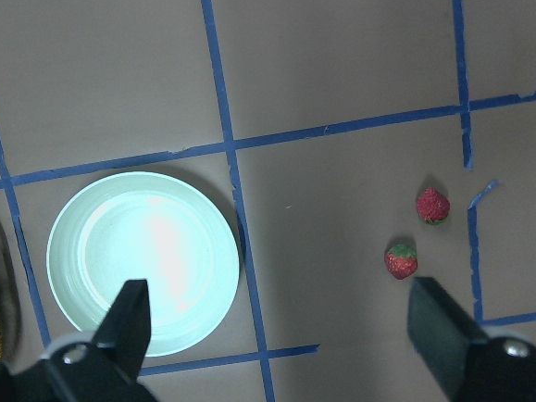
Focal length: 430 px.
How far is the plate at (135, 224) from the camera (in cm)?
43.9
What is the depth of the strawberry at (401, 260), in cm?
41.7
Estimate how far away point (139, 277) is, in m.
0.466
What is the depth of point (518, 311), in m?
0.472
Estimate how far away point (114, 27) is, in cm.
42.4
